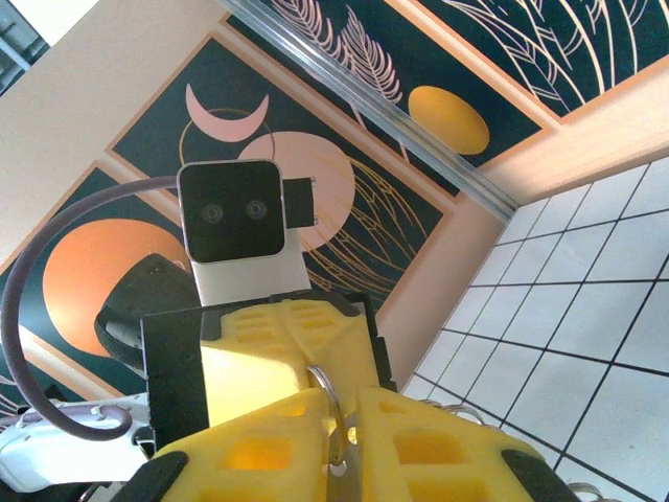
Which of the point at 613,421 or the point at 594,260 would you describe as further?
the point at 594,260

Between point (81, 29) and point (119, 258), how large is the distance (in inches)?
18.05

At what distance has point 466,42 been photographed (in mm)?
607

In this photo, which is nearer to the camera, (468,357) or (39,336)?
(468,357)

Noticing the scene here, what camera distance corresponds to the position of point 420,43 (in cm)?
66.4

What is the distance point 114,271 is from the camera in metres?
0.772

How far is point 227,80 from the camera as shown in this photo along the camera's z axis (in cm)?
84.0

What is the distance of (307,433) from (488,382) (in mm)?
555

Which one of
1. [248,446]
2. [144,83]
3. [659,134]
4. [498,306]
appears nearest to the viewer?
[248,446]

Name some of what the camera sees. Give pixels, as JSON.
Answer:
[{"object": "keyring", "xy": [331, 397]}]

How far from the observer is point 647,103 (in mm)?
513

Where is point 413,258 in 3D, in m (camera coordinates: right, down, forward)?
(0.166, 0.007, 0.867)

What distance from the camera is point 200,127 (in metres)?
0.823

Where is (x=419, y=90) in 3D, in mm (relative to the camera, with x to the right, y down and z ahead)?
(159, -306, 764)

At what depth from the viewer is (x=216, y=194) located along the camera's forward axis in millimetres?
172

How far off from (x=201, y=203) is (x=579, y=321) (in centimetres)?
47.1

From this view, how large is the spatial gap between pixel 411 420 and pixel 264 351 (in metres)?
0.048

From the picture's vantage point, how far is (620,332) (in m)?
0.418
